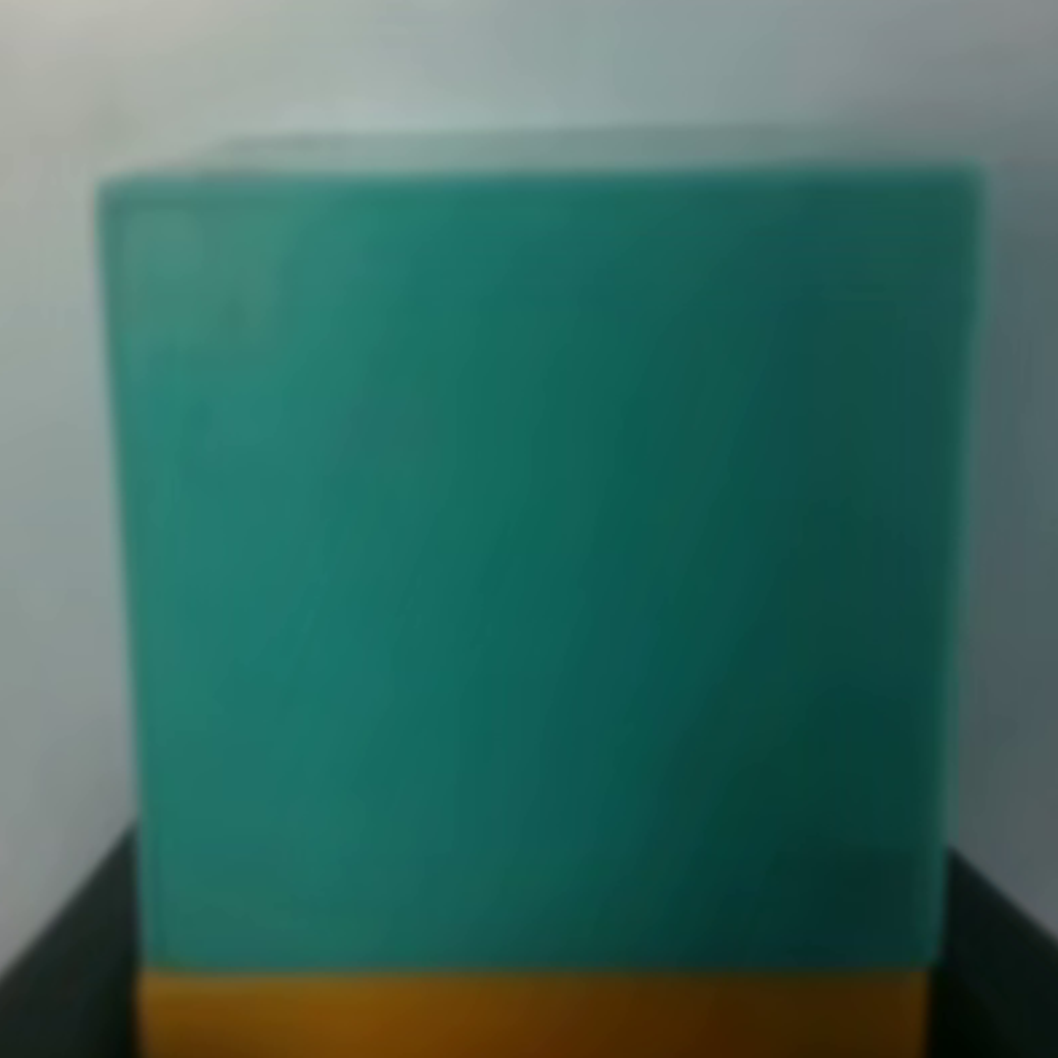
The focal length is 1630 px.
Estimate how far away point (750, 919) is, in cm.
9.3
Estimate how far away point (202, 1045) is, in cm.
9.4
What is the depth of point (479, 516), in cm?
8.5
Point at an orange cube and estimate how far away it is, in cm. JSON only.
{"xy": [533, 1035], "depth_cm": 9.4}
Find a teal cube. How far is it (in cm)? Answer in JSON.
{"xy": [543, 565], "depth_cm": 8.6}
